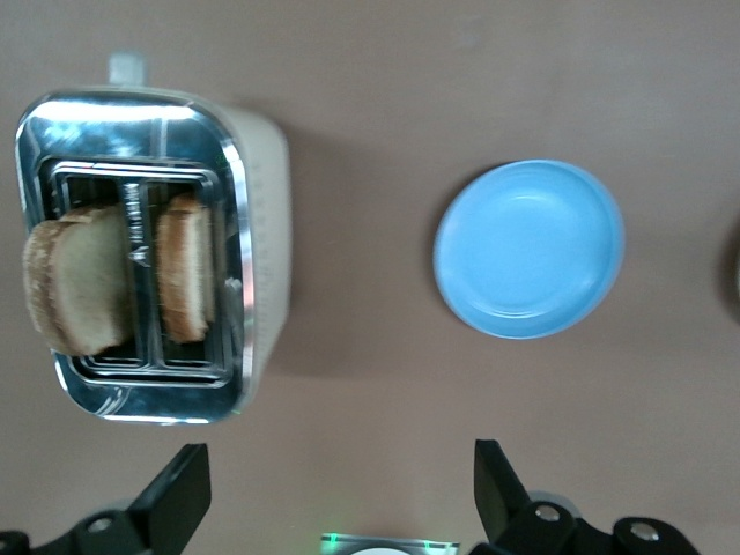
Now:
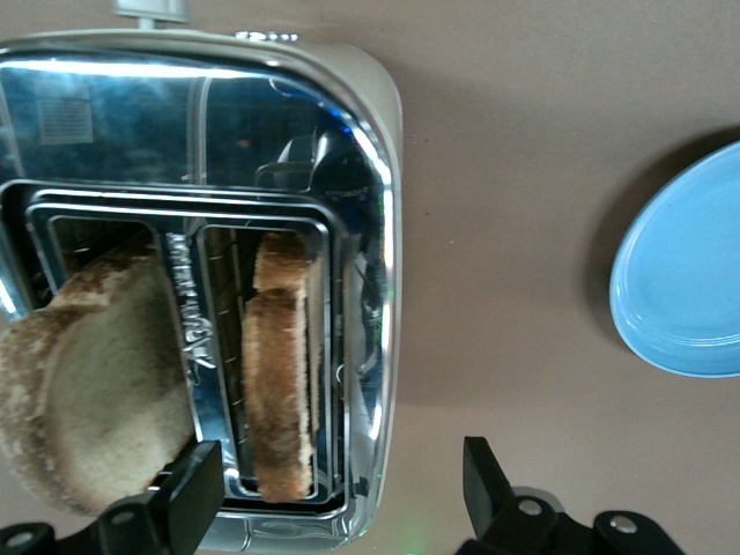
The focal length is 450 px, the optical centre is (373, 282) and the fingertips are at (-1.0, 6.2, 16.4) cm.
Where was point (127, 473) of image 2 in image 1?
[90, 332]
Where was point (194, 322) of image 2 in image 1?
[137, 236]
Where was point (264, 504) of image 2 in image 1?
[178, 378]
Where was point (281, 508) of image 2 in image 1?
[189, 380]
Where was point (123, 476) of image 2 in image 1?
[87, 332]
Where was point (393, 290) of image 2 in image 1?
[249, 223]
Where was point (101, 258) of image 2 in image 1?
[89, 205]
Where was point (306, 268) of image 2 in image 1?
[200, 208]
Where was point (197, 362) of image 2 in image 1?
[137, 262]
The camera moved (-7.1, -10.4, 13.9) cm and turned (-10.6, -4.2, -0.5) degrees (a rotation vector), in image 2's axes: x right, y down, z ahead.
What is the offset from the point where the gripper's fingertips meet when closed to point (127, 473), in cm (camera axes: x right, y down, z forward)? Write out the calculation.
Same point in image 1: (90, 332)
Lens distortion: small
Without the rotation = (90, 332) rotated by (10.6, 4.2, 0.5) degrees = (135, 246)
Disparity in y = 246 − 473 = -227 px
Pixels from centre = 246 − 282 = -36 px
Depth = (focal length × move down − pixels from centre × move ahead) ÷ disparity = (450 × (-10.4) − (-36) × 13.9) ÷ (-227) = (-4680 − (-500.4)) ÷ (-227) = -4179.6 ÷ (-227) = 18.4 cm
Right of the camera ≈ -10.2 cm
Down from the camera ≈ 7.9 cm
From the fingertips = (right, down, depth) − fingertips = (-10.2, 7.9, 18.4) − (-1.0, 6.2, 16.4) = (-9.2, 1.7, 2.0) cm
Between the fingers? no
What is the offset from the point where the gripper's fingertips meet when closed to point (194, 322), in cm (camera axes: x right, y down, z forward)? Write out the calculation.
Same point in image 1: (137, 236)
Lens distortion: small
Without the rotation = (137, 236) rotated by (10.6, 4.2, 0.5) degrees = (171, 150)
Disparity in y = 150 − 322 = -172 px
Pixels from centre = 150 − 282 = -132 px
Depth = (focal length × move down − pixels from centre × move ahead) ÷ disparity = (450 × (-10.4) − (-132) × 13.9) ÷ (-172) = (-4680 − (-1834.8)) ÷ (-172) = -2845.2 ÷ (-172) = 16.5 cm
Right of the camera = (x − centre x) × depth ÷ focal length = (194 − 373) × 16.5 ÷ 450 = -6.6 cm
Down from the camera = (y − centre y) × depth ÷ focal length = (322 − 282) × 16.5 ÷ 450 = 1.5 cm
From the fingertips = (right, down, depth) − fingertips = (-6.6, 1.5, 16.5) − (-1.0, 6.2, 16.4) = (-5.6, -4.7, 0.1) cm
Between the fingers? no
